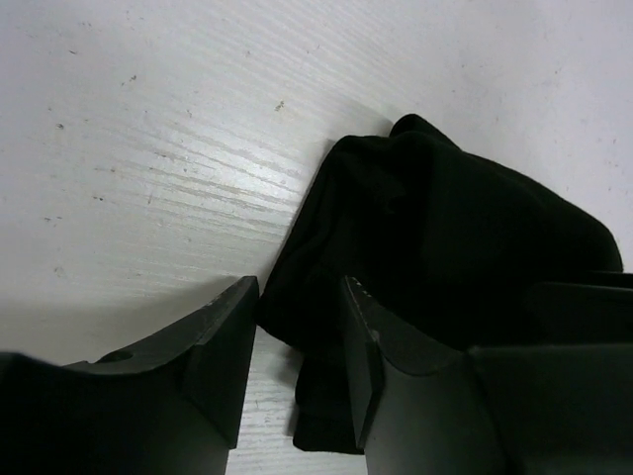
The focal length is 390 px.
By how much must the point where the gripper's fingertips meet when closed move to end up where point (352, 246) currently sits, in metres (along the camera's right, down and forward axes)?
(0.024, -0.015, 0.021)

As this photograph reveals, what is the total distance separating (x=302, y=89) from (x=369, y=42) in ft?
0.151

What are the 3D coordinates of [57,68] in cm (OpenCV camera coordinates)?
(-7.8, -5.4, 11.9)

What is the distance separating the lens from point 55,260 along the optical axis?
0.121m

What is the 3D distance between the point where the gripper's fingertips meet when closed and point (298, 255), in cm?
1.6

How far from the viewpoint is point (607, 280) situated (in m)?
0.174

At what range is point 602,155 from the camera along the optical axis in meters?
0.307

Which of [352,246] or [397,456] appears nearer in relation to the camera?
[397,456]

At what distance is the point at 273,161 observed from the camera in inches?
6.23

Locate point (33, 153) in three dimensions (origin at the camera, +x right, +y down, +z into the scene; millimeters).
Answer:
(-84, -27, 117)

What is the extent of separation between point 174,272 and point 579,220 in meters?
0.206

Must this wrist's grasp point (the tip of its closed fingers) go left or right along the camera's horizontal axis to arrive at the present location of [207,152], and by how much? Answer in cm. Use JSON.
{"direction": "left", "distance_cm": 3.3}

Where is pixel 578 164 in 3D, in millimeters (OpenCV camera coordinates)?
(202, -59, 287)

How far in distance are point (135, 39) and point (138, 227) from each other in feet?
0.209

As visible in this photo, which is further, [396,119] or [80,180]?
[396,119]

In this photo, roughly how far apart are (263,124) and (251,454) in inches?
5.39

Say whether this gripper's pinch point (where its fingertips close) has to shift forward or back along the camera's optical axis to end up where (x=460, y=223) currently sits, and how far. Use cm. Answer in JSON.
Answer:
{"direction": "forward", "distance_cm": 2.3}

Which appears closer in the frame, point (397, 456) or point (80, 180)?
point (397, 456)

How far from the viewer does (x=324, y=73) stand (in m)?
0.169

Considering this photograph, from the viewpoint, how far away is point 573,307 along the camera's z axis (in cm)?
14.5

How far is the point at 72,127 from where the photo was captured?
0.122 m

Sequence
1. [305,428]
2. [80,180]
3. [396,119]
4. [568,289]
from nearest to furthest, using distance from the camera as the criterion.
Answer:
[80,180] → [568,289] → [305,428] → [396,119]

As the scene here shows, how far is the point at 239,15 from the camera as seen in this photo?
14.8 centimetres

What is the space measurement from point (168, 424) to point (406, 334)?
0.052m

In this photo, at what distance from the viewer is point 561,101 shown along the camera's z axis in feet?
0.886

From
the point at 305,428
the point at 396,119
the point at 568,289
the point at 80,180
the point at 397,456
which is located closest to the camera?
the point at 397,456
